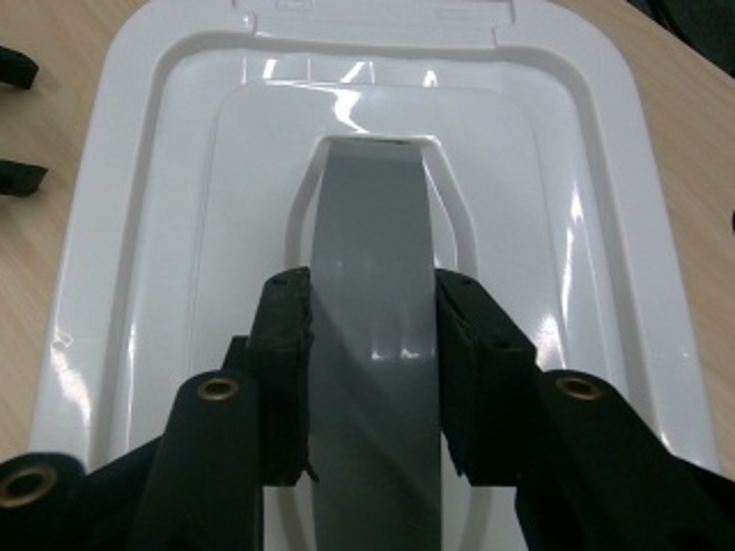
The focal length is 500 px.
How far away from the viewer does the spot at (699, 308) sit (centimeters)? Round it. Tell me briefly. Depth: 31 cm.
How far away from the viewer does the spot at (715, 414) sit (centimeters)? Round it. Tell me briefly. Depth: 29 cm.
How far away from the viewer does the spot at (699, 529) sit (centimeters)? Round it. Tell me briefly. Depth: 5 cm.
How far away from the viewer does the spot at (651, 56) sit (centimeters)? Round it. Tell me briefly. Depth: 37 cm.
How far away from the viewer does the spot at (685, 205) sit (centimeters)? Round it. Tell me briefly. Depth: 33 cm.
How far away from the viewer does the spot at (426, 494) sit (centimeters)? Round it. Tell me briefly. Depth: 9 cm.
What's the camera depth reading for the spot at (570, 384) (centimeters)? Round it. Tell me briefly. Somewhere near 7 cm.
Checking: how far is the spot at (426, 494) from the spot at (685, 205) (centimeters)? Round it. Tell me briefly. roughly 32 cm
